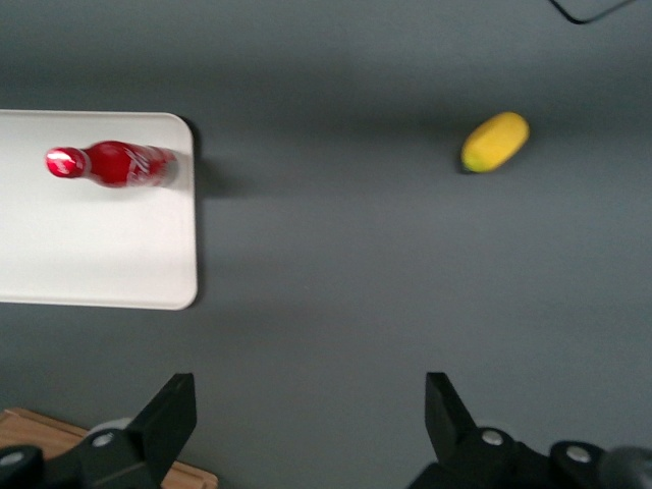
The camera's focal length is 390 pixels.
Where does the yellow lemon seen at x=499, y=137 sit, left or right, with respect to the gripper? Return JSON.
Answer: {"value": "right"}
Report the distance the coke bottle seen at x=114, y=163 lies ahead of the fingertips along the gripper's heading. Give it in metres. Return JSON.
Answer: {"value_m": 0.260}
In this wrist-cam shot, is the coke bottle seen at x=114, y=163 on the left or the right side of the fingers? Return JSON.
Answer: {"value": "left"}
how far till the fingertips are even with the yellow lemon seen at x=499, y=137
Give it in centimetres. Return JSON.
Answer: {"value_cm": 32.5}
